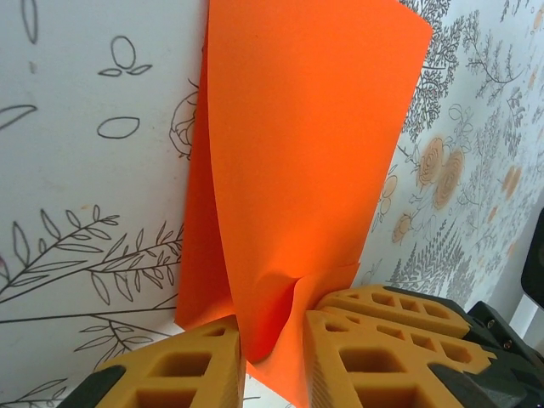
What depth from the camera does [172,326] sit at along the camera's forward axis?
0.311ft

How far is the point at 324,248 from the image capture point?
134 millimetres

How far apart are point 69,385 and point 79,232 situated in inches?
1.57

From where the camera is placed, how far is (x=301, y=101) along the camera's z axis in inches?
3.84

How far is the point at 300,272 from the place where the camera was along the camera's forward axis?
0.127 m

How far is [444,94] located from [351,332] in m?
0.140

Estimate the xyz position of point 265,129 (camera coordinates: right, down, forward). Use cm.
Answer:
(-0.1, -2.0, 9.2)

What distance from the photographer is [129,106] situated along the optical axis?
0.067m

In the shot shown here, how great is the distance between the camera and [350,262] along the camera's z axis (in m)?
0.155

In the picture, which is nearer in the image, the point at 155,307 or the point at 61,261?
the point at 61,261

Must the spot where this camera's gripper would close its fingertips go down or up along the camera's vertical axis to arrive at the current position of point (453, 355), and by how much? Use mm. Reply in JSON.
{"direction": "down", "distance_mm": 22}

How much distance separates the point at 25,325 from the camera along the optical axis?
6.7 centimetres

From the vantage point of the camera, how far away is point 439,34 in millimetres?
141

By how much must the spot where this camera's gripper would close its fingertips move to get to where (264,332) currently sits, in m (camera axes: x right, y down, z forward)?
(-0.003, 0.009, 0.019)

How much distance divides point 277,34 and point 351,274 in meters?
0.115

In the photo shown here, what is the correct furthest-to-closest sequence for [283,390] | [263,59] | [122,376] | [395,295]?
[395,295] > [283,390] > [263,59] > [122,376]

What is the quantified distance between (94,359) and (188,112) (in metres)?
0.064

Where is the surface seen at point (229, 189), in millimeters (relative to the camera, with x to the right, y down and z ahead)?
(-11, -4, 90)

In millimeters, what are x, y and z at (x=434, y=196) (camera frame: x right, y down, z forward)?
(103, -5, 206)

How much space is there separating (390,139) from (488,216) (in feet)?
0.854

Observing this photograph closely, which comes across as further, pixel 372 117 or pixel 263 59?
pixel 372 117

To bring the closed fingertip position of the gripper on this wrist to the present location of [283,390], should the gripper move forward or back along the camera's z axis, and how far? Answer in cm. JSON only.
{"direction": "forward", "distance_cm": 3.8}

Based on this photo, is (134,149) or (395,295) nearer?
(134,149)

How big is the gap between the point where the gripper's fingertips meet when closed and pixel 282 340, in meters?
0.033

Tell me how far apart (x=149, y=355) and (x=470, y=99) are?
0.209 meters

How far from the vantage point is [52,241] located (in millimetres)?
66

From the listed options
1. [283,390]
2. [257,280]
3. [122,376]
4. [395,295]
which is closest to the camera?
[122,376]
